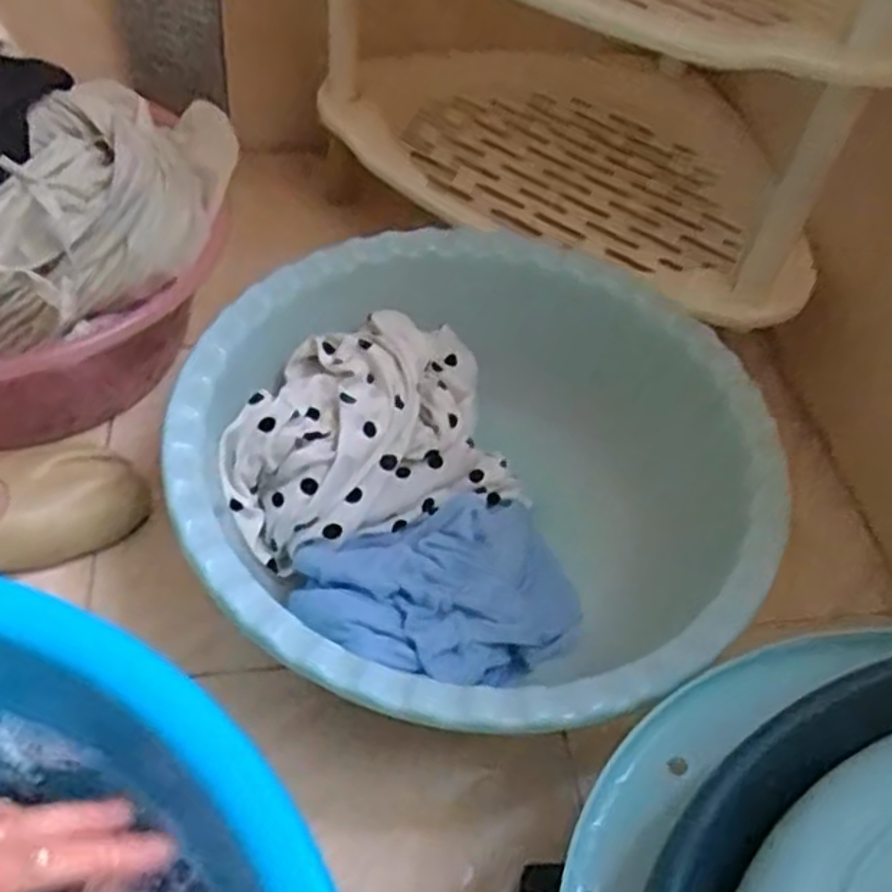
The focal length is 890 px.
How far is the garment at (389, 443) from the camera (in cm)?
62.0
